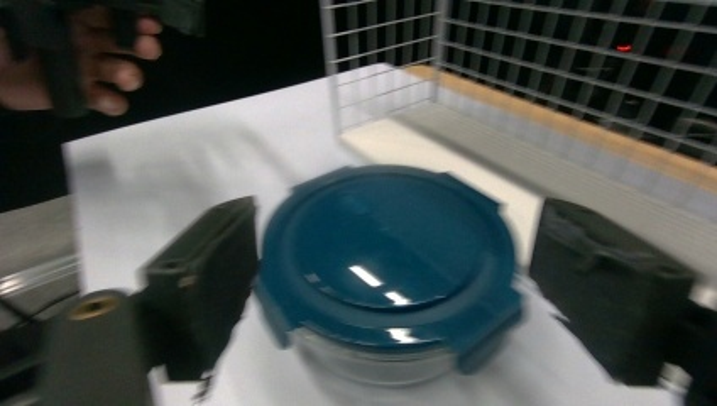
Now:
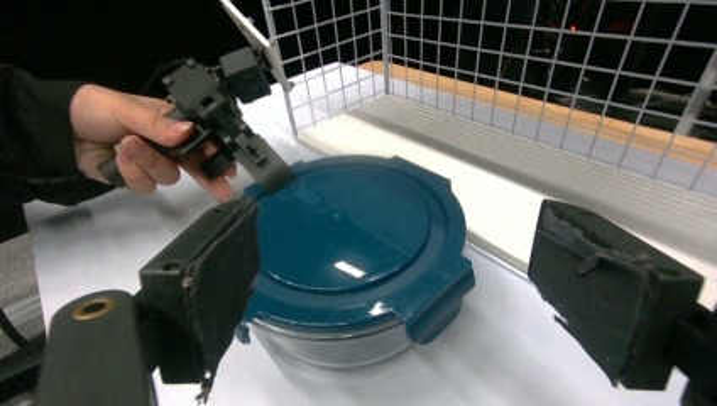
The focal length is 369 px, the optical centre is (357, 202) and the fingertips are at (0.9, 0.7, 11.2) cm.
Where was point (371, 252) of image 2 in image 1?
[416, 274]
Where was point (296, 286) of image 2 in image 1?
[337, 298]
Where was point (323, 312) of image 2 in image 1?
[365, 330]
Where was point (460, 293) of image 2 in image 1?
[508, 329]
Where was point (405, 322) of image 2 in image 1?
[455, 352]
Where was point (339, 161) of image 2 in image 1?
[386, 170]
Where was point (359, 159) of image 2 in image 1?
[407, 171]
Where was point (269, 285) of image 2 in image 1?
[310, 293]
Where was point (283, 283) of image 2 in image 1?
[324, 293]
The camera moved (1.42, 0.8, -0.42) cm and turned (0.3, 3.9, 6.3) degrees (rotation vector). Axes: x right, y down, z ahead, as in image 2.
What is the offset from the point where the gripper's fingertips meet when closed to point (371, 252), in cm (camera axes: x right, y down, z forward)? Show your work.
Same point in image 1: (416, 274)
Lens distortion: small
With the camera's turn undone = (416, 274) rotated by (-0.3, -3.9, -6.3) degrees = (398, 270)
Shift in x = 398 - 371 = 27 px
Pixels from centre = 398 - 357 = 41 px
Depth = (focal length * move right - pixels from centre * move ahead) / shift = (369 * 1.42 - 41 * (-0.42)) / 27 = (523.98 - (-17.22)) / 27 = 541.2 / 27 = 20.0 cm
Right of the camera = (x - centre x) * depth / focal length = (371 - 357) * 20.0 / 369 = 0.8 cm
Down from the camera = (y - centre y) * depth / focal length = (252 - 202) * 20.0 / 369 = 2.7 cm
Offset = (right, down, depth) - fingertips = (0.8, 2.7, 20.0) - (0.9, 0.7, 11.2) = (-0.1, 2.0, 8.8) cm
Between the fingers? no
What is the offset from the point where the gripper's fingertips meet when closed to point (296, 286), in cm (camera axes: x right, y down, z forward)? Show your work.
Same point in image 1: (337, 298)
Lens distortion: small
With the camera's turn undone = (337, 298) rotated by (-0.3, -3.9, -6.3) degrees = (323, 304)
Shift in x = 323 - 296 = 27 px
Pixels from centre = 323 - 357 = -34 px
Depth = (focal length * move right - pixels from centre * move ahead) / shift = (369 * 1.42 - (-34) * (-0.42)) / 27 = (523.98 - 14.28) / 27 = 509.7 / 27 = 18.9 cm
Right of the camera = (x - centre x) * depth / focal length = (296 - 357) * 18.9 / 369 = -3.1 cm
Down from the camera = (y - centre y) * depth / focal length = (286 - 202) * 18.9 / 369 = 4.3 cm
Offset = (right, down, depth) - fingertips = (-3.1, 4.3, 18.9) - (0.9, 0.7, 11.2) = (-4.0, 3.6, 7.7) cm
Between the fingers? no
